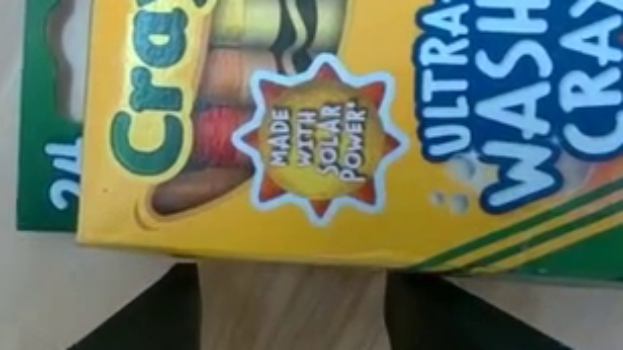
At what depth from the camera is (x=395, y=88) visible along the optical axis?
0.082 metres

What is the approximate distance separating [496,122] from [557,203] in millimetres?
12

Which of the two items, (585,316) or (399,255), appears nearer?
(399,255)

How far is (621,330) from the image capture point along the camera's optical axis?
126 millimetres

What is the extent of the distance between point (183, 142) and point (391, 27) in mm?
29

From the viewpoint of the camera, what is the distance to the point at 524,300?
0.407 ft

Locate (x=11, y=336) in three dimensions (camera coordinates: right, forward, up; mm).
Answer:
(-57, 117, -31)

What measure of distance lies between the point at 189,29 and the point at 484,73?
1.44 inches

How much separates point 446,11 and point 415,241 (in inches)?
1.12

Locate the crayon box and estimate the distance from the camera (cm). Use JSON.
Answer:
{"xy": [429, 13], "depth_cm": 8.3}

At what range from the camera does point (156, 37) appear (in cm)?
8.0

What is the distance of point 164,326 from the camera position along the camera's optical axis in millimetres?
79

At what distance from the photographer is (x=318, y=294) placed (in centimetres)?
12.2

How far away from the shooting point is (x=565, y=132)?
3.31 inches

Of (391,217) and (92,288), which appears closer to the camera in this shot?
(391,217)

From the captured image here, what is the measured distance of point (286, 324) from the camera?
12.2cm

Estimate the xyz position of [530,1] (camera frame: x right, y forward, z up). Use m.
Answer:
(0.026, 0.084, 0.021)
